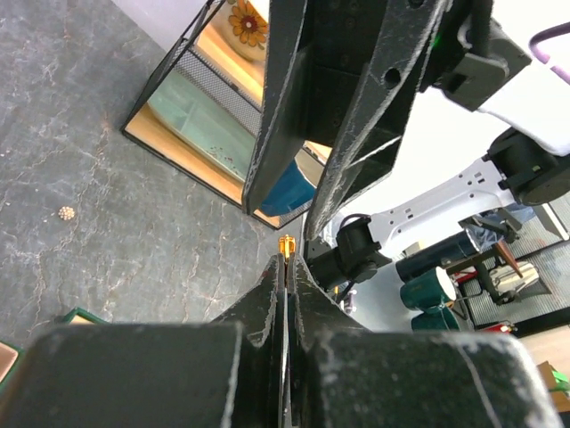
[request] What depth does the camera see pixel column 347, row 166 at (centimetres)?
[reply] About 16.7 centimeters
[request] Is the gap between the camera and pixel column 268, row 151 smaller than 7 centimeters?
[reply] No
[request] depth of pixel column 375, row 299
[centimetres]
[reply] About 76.7 centimeters
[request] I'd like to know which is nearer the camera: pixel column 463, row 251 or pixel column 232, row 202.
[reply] Pixel column 232, row 202
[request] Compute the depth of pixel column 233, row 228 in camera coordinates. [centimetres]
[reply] About 54.6 centimeters
